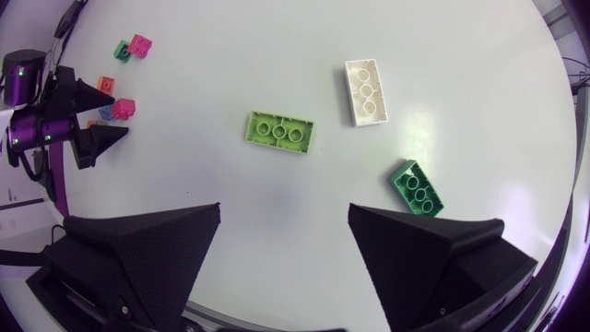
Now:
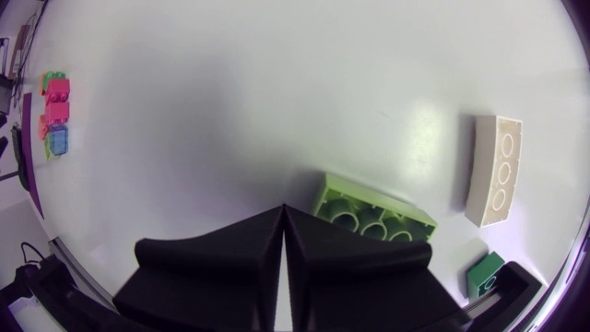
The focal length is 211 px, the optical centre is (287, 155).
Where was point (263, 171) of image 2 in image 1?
[234, 118]
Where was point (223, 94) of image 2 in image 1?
[215, 88]
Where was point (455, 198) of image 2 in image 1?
[344, 118]
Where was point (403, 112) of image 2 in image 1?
[295, 78]
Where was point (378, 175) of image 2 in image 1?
[287, 110]
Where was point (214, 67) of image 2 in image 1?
[210, 77]
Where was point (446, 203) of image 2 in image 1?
[338, 121]
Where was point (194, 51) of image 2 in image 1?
[200, 70]
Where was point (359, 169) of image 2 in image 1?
[277, 109]
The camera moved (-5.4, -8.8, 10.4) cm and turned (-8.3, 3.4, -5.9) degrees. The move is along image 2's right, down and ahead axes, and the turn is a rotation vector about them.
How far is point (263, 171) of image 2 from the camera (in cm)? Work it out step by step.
In image 1: (234, 118)
Lens distortion: small
Corrected for the turn = (234, 118) rotated by (8.3, -3.4, 5.9) degrees = (224, 78)
Disparity in y = 78 - 171 = -93 px
Pixels from centre = 78 - 155 = -77 px
Depth = (focal length · move down - pixels from centre · move ahead) / disparity = (211 · (-8.8) - (-77) · 10.4) / (-93) = (-1856.8 - (-800.8)) / (-93) = -1056 / (-93) = 11.4 cm
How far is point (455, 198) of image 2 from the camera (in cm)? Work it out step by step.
In image 1: (344, 118)
Lens distortion: too large to triangulate
Depth by eye ≈ 9.8 cm
